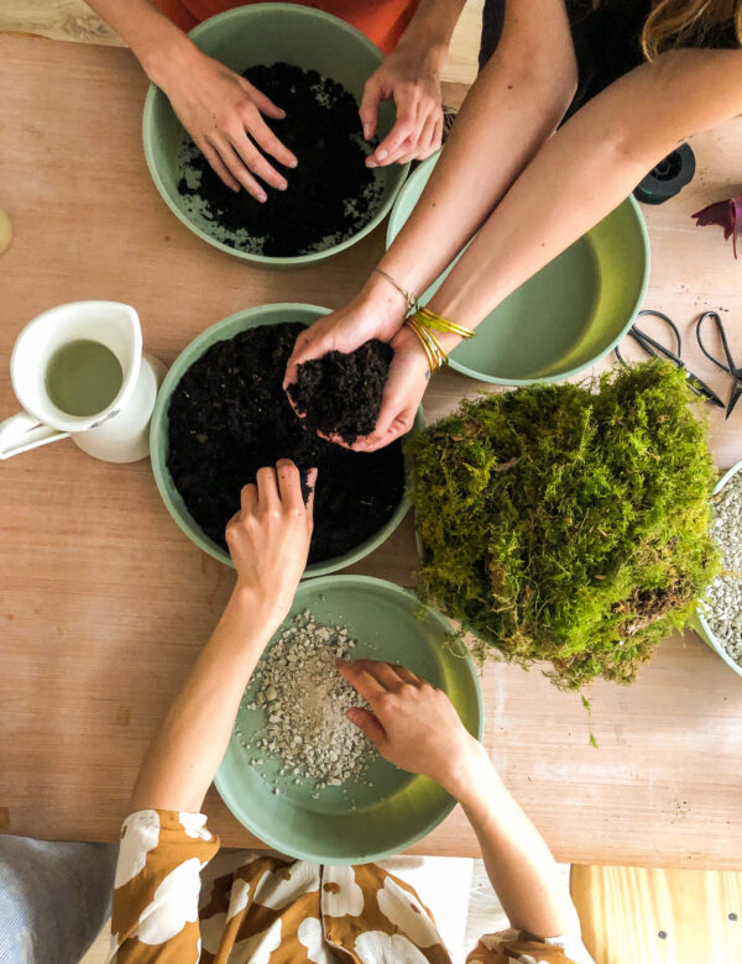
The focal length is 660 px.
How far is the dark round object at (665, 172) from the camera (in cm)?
95.0
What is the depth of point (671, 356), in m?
0.966
